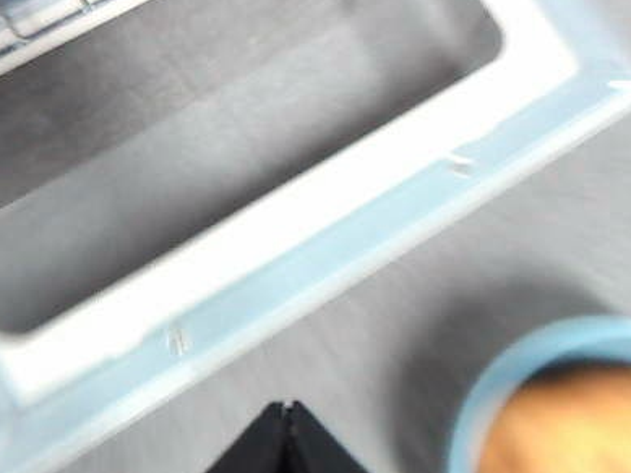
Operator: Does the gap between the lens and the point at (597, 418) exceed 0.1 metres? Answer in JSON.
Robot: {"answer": true}
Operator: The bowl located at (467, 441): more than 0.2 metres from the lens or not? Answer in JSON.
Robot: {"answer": true}
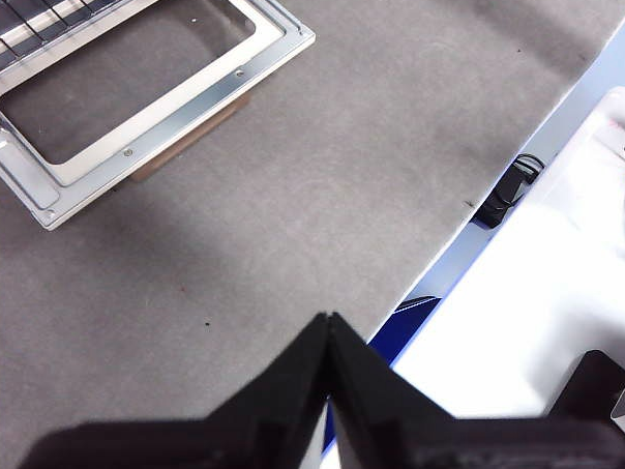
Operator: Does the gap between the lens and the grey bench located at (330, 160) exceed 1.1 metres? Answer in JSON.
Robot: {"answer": false}
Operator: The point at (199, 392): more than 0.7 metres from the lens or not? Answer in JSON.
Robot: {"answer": false}
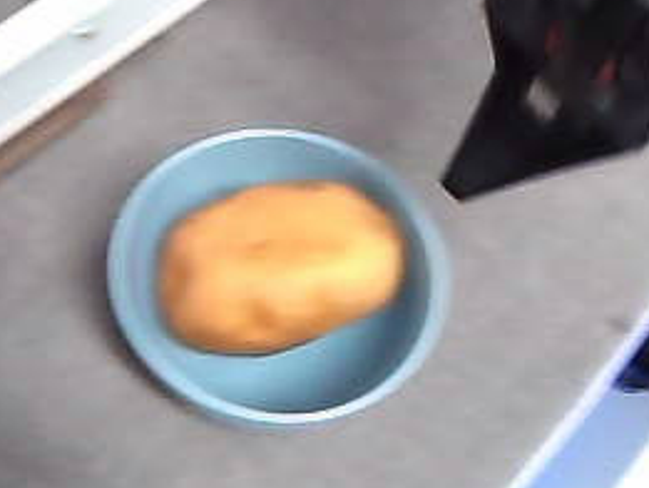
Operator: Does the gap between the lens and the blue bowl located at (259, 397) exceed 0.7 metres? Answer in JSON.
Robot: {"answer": false}
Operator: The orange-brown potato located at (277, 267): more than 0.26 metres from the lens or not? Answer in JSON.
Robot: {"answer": true}
